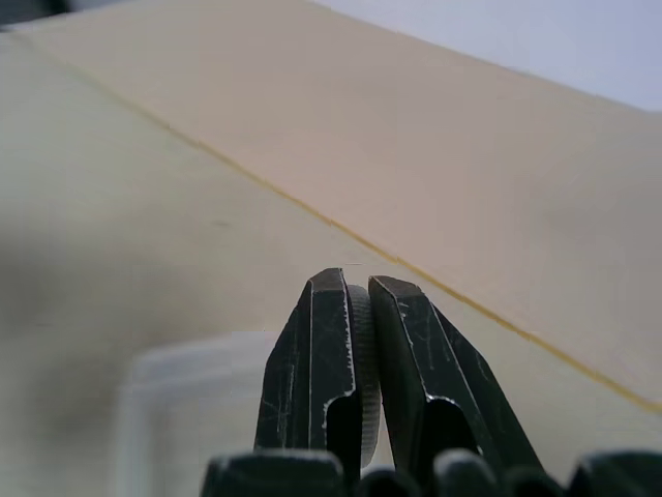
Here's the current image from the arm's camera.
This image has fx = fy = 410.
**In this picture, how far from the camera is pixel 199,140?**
38.8 cm

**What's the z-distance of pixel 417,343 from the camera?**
6.6 cm

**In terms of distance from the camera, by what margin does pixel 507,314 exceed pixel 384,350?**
18.5 cm

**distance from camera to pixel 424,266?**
28.7 cm

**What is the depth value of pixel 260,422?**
6.0 cm

